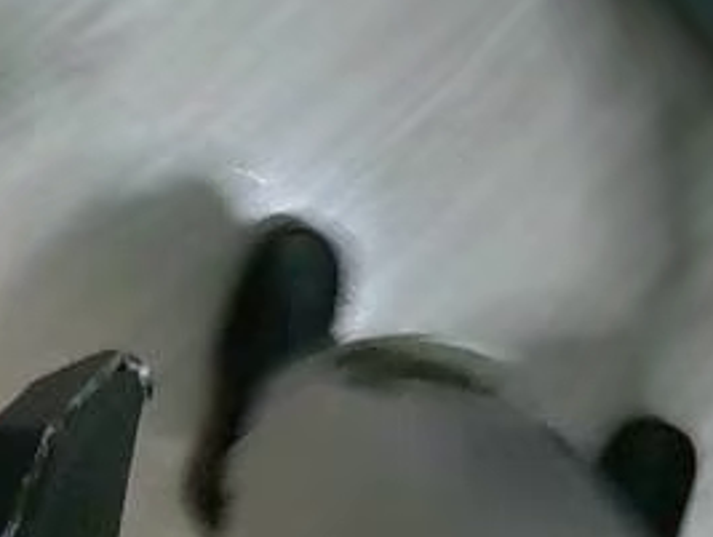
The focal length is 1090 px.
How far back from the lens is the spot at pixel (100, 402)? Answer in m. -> ~0.103 m
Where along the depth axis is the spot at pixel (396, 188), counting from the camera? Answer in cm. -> ~64.6 cm
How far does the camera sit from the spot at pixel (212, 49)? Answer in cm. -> ~61.7 cm
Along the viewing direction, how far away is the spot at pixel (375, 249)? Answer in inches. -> ~25.5 in
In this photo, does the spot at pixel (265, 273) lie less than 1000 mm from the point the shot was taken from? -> yes
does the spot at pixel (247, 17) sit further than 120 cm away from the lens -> no
